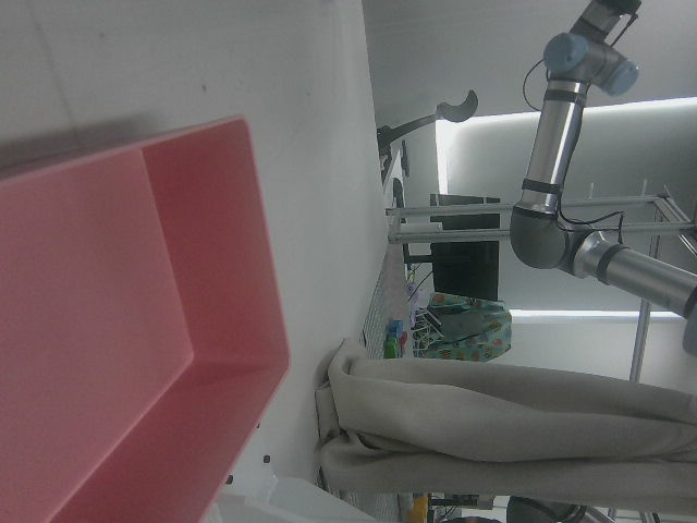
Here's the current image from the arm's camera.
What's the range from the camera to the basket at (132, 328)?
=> Roughly 415mm.
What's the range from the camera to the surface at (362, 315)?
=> Roughly 1253mm.
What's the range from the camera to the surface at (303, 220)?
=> Roughly 845mm.
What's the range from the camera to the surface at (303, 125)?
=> Roughly 859mm.
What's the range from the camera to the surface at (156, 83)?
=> Roughly 460mm.
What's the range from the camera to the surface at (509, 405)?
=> Roughly 860mm.
